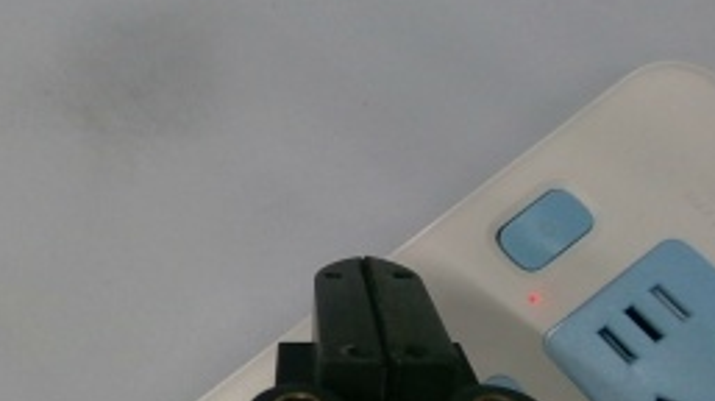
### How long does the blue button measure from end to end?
1.8 cm

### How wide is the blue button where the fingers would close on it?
1.1 cm

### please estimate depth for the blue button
11.9 cm

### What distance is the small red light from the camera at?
11.4 cm

